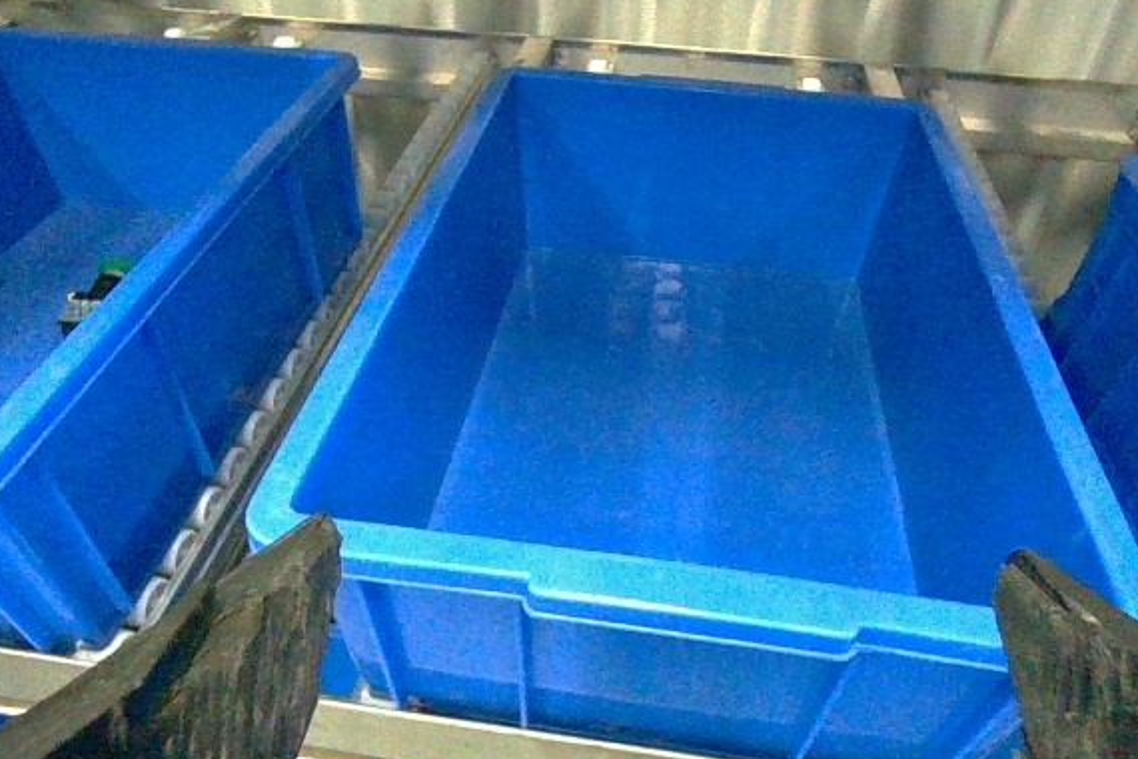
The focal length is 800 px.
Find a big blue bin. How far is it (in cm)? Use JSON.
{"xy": [683, 432], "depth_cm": 59.5}
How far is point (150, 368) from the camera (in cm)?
43.8
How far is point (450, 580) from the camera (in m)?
0.30
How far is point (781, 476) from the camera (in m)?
0.56
